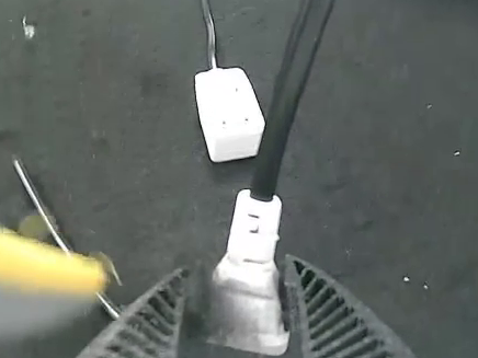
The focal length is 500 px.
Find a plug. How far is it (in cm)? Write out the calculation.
Pixel: (243, 313)
Opposite edges: (243, 349), (265, 201)
Size in pixels = sqrt((265 - 243)^2 + (349 - 201)^2) = 150 px
Real size ≈ 3.9 cm
Distance = focal length * real size / size in pixels = 500 * 3.9 / 150 = 13.0 cm
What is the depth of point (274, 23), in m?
0.322
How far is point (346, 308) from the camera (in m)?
0.110
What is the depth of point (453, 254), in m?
0.232
